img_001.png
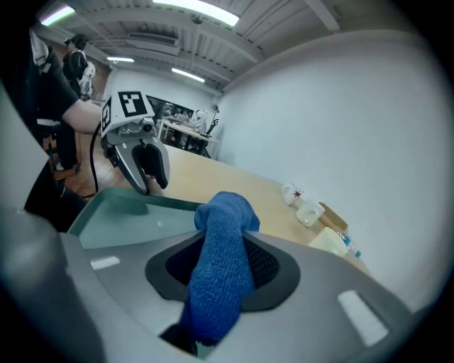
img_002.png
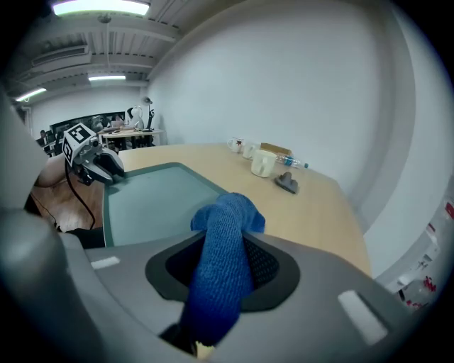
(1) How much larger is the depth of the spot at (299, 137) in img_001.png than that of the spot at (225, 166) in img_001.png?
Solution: The spot at (299, 137) in img_001.png is farther by 0.32 metres.
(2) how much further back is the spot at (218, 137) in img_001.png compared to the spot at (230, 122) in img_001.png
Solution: The spot at (218, 137) in img_001.png is 0.46 metres farther back.
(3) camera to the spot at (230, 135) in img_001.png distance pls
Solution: It's 2.18 metres away.
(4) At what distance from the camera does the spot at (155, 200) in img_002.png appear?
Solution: Its depth is about 0.20 metres.
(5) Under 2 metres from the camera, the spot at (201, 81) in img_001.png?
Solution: No.
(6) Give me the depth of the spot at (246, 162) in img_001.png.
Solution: The spot at (246, 162) in img_001.png sits about 1.57 metres away.
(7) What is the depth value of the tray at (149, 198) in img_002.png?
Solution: 0.20 metres, roughly.
